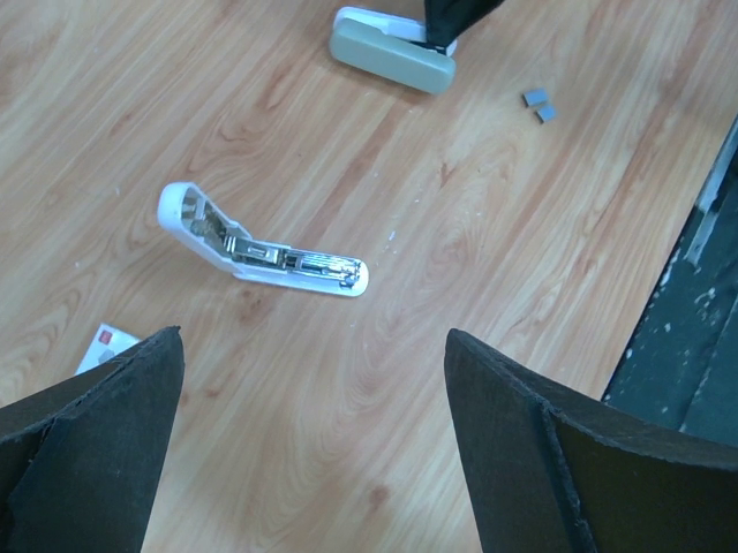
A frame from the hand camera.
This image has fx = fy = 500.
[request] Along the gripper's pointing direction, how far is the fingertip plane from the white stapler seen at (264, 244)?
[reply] 16.4 cm
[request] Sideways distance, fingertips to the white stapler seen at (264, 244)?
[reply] left 3.7 cm
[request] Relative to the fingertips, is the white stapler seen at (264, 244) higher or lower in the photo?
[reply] higher
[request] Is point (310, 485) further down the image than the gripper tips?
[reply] yes
